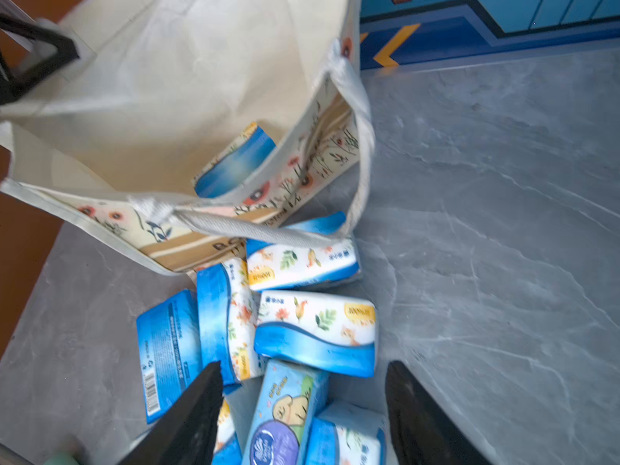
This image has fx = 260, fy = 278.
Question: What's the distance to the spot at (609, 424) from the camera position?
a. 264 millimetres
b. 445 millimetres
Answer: a. 264 millimetres

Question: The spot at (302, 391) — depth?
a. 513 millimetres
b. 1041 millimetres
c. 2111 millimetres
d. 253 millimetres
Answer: d. 253 millimetres

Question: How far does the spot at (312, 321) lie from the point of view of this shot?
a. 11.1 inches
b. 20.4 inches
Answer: a. 11.1 inches

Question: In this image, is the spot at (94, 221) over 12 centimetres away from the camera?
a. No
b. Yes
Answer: b. Yes

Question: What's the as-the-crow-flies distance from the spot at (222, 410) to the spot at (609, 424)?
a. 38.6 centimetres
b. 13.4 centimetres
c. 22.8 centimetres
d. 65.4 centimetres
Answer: a. 38.6 centimetres

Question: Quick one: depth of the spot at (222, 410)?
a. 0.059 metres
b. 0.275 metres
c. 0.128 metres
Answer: b. 0.275 metres

